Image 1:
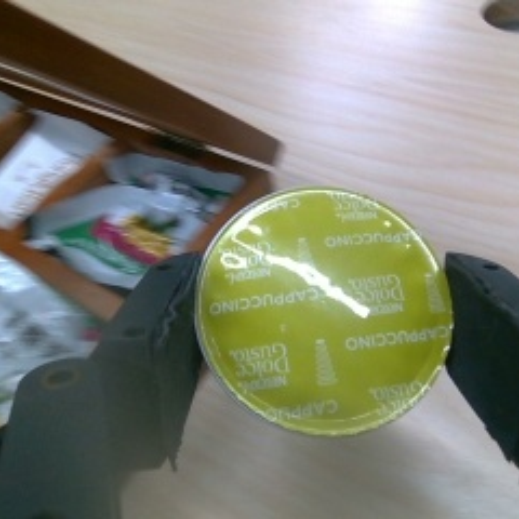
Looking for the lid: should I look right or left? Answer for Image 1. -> Left.
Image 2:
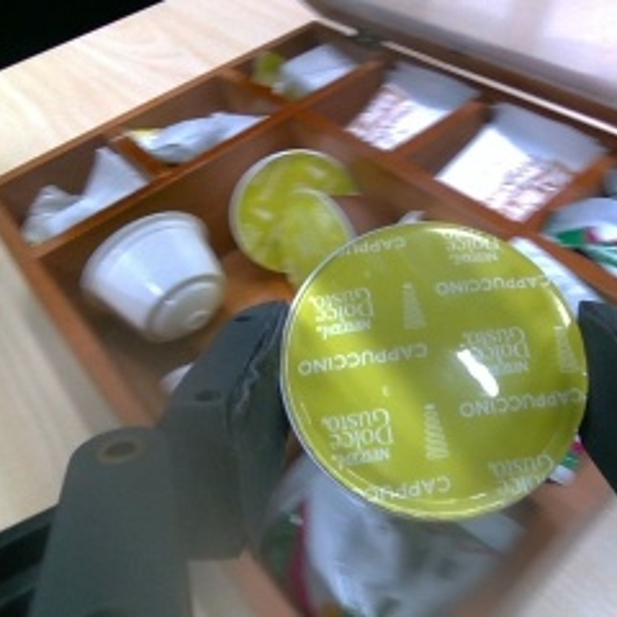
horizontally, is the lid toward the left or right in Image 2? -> Right.
